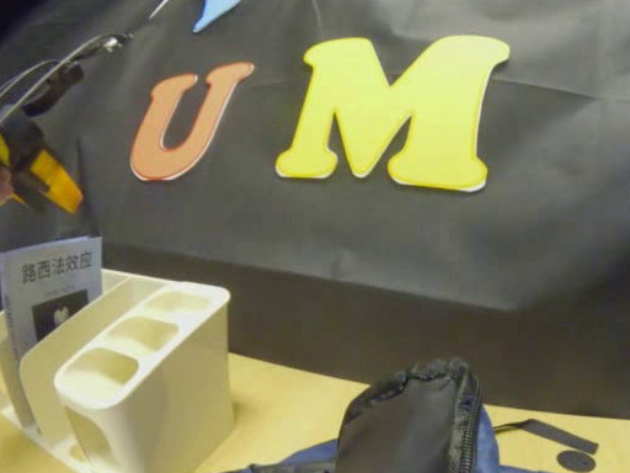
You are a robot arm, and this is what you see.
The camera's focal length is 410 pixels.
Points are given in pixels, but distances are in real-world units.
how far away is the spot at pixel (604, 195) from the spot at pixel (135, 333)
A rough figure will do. ~24 inches.
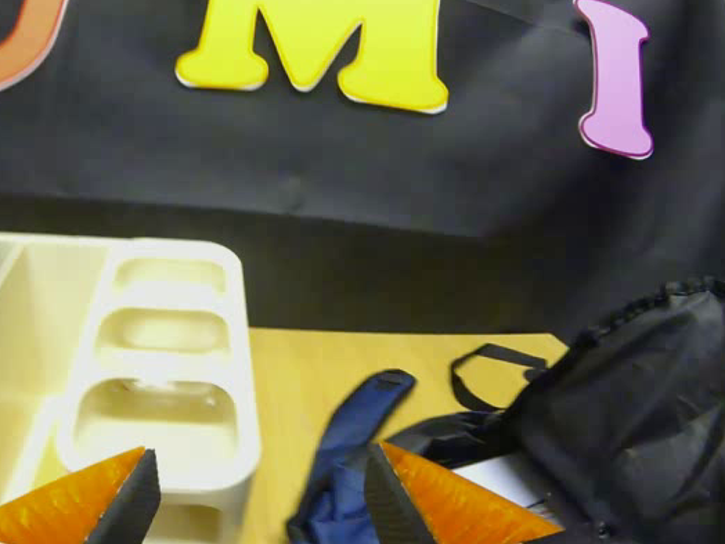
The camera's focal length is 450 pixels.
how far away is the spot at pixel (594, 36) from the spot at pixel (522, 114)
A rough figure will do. ~8 inches.
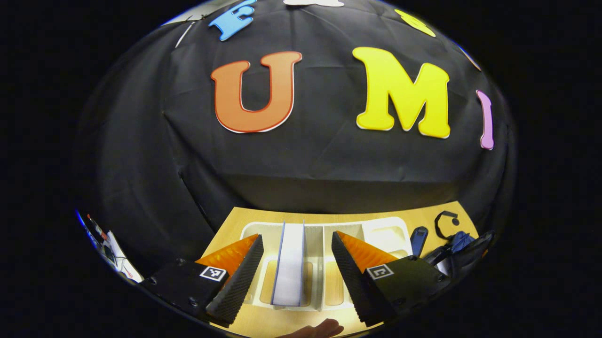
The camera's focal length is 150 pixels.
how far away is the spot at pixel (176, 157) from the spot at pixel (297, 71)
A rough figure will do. ~23 inches.
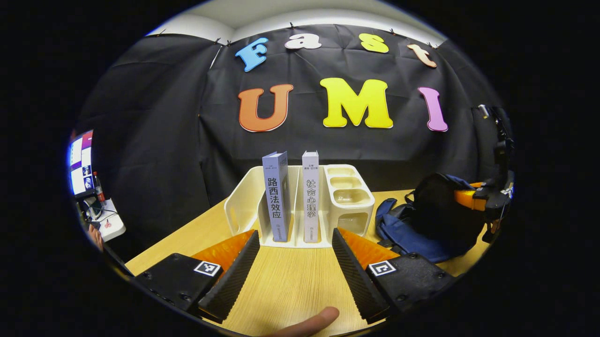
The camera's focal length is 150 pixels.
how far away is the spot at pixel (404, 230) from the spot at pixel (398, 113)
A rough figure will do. ~23 inches.
